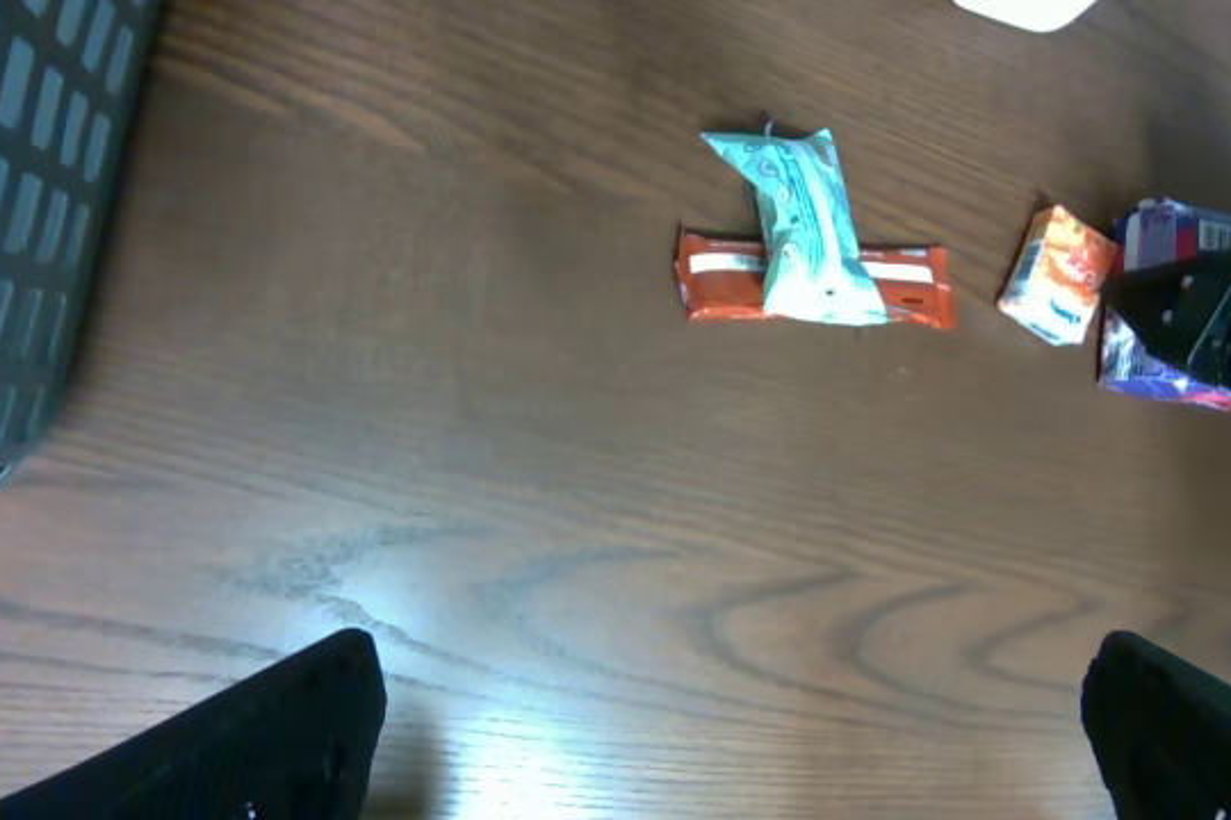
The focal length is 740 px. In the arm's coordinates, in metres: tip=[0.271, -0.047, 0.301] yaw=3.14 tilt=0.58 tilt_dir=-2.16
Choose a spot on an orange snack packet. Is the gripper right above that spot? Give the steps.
Orange snack packet: pixel (719, 263)
Spot straight below the gripper: (522, 483)
Offset right in the image ≈ 0.100 m
Offset up in the image ≈ 0.119 m
Image right, in the arm's axes = (cos(yaw), sin(yaw)) = (cos(3.14), sin(3.14)) = (-1.000, 0.002)
Image up, in the arm's axes = (-sin(yaw), cos(yaw)) = (-0.002, -1.000)
Move = offset right × image right + offset up × image up = 0.100 × (-1.000, 0.002) + 0.119 × (-0.002, -1.000) = (-0.100, -0.119) m
Target = tip + move = (0.271, -0.047) + (-0.100, -0.119) = (0.171, -0.166) m
Distance to move = √((-0.100)² + (-0.119)²) = 0.155 m
Lined up (within 0.02 m)? 0.155 ≥ 0.02, so no
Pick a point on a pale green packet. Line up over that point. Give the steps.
Pale green packet: pixel (821, 288)
Spot straight below the gripper: (522, 483)
Offset right in the image ≈ 0.140 m
Offset up in the image ≈ 0.101 m
Image right, in the arm's axes = (cos(yaw), sin(yaw)) = (cos(3.14), sin(3.14)) = (-1.000, 0.002)
Image up, in the arm's axes = (-sin(yaw), cos(yaw)) = (-0.002, -1.000)
Move = offset right × image right + offset up × image up = 0.140 × (-1.000, 0.002) + 0.101 × (-0.002, -1.000) = (-0.140, -0.101) m
Target = tip + move = (0.271, -0.047) + (-0.140, -0.101) = (0.131, -0.148) m
Distance to move = √((-0.140)² + (-0.101)²) = 0.173 m
Lined up before the move (within 0.02 m)? 0.173 ≥ 0.02, so no
